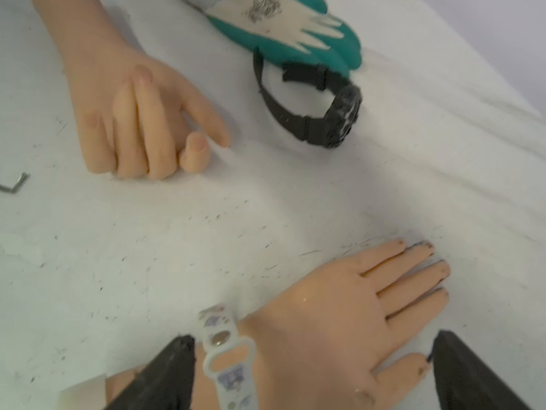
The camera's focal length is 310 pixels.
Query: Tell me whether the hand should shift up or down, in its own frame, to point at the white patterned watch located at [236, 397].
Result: Down.
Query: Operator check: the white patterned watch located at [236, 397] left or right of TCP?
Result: Left.
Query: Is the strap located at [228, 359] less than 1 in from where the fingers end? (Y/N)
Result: N.
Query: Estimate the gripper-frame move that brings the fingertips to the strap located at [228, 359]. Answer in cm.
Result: Left: 3.5 cm, down: 3.4 cm, forward: 2.0 cm.
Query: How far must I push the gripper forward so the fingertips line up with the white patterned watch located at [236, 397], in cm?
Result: Roughly 1.4 cm.
